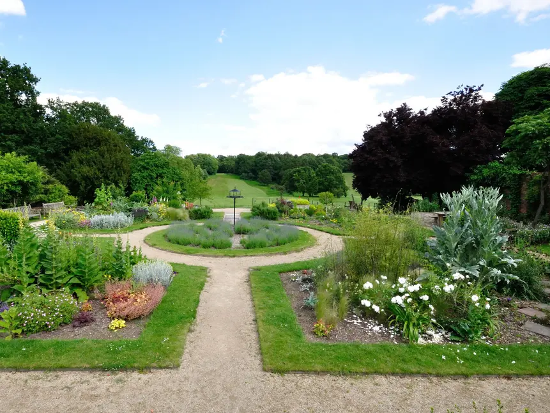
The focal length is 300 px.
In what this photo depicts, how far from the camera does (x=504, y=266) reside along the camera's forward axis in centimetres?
670

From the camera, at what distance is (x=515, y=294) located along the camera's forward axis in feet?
21.5

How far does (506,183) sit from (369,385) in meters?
15.7

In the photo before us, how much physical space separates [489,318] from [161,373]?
4.90m

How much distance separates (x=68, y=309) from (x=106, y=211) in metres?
12.4

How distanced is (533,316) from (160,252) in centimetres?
896

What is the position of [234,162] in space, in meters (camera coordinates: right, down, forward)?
(-9.76, -10.24, 69.64)

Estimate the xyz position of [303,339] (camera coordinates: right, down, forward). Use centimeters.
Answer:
(39, 196, 457)

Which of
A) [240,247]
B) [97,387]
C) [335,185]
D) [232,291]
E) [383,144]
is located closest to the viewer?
[97,387]

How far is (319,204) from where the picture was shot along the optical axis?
21078mm

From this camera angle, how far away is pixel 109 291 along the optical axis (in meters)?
5.27

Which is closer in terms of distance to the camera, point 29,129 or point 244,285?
point 244,285

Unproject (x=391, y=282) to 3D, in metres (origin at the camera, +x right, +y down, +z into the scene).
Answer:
(2.16, 1.44, 6.08)

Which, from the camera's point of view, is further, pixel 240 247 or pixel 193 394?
pixel 240 247

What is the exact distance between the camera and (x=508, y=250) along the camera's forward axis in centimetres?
810

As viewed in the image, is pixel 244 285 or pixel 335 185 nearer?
pixel 244 285

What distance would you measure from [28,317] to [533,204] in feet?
58.5

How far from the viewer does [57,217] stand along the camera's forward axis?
1200 cm

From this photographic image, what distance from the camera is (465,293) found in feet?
17.6

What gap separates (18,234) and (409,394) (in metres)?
8.75

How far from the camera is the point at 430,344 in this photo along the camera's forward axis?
462cm

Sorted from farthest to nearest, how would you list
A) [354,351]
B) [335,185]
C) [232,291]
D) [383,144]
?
[335,185]
[383,144]
[232,291]
[354,351]

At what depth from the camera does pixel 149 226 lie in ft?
46.5
